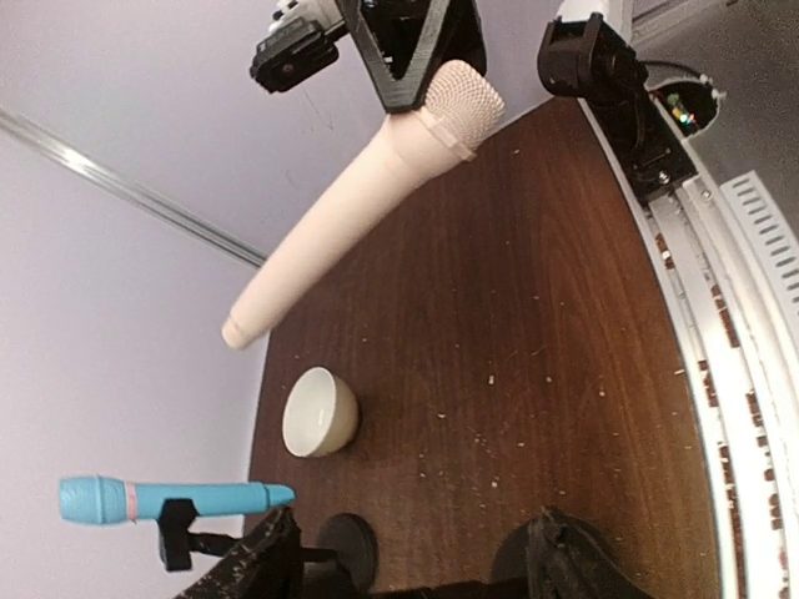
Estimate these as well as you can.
The side of the image the cream microphone located at (417, 144) must move toward to reach the light blue microphone located at (93, 499) is the left.
The way the light blue microphone located at (93, 499) must go, vertically in the frame, to land at the cream microphone located at (417, 144) is up.
